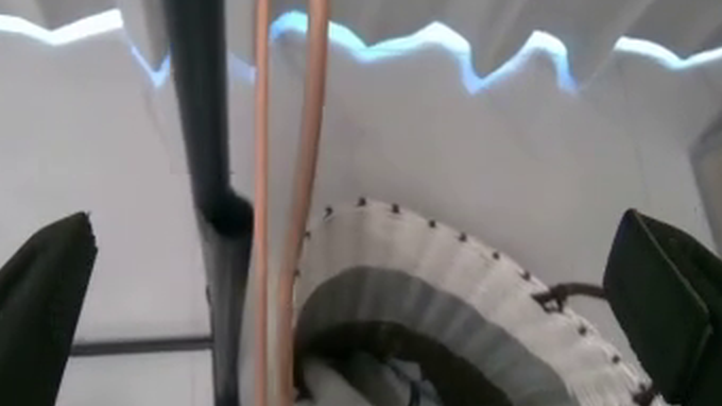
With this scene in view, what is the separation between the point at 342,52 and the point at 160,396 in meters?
0.69

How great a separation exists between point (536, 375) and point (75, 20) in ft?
3.09

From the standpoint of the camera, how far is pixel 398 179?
1211 millimetres

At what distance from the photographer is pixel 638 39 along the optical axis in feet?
4.45

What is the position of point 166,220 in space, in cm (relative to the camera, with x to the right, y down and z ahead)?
(-32.1, 2.8, 110.4)

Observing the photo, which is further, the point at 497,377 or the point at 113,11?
the point at 113,11

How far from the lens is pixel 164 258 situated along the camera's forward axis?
3.542 feet

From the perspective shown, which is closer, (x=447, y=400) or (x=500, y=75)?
(x=447, y=400)

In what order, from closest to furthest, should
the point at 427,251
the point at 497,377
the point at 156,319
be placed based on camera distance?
the point at 427,251 < the point at 497,377 < the point at 156,319

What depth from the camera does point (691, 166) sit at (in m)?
1.33

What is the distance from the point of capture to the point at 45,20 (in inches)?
45.03

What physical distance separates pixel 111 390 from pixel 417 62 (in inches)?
30.97

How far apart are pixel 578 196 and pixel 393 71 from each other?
1.318 feet

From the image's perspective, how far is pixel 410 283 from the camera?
82.7 cm

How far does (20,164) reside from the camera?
1.09 metres

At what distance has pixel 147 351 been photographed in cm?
101.3

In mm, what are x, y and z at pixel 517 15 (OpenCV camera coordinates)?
(251, -304, 1169)

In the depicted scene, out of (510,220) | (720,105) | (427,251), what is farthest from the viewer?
(720,105)

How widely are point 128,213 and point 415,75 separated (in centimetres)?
57.5

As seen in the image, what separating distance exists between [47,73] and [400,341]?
754 mm

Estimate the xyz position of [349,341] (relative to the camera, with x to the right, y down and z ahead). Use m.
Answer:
(-0.019, 0.194, 0.954)

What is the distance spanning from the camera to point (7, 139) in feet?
3.62

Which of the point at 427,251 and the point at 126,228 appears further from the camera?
the point at 126,228
